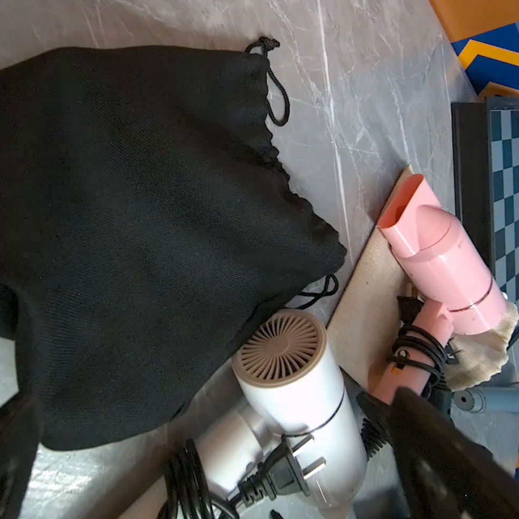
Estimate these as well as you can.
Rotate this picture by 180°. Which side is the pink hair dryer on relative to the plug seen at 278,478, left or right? left
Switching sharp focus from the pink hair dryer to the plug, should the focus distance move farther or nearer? nearer
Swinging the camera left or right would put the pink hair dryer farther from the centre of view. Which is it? left
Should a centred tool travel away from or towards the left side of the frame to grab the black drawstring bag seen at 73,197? towards
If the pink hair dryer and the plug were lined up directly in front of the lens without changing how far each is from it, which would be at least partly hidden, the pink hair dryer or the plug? the pink hair dryer
